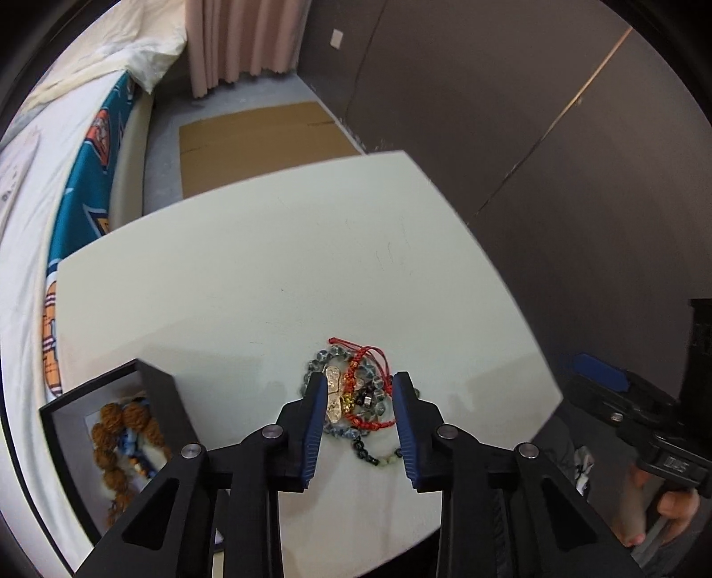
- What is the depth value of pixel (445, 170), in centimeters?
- 68.4 centimeters
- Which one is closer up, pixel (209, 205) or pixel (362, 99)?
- pixel (209, 205)
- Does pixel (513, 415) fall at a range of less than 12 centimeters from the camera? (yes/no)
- no
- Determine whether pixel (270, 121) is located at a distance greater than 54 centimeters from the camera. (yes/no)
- yes
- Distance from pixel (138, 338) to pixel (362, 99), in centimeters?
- 109.2 centimeters
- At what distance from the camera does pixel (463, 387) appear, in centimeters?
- 21.6 centimeters
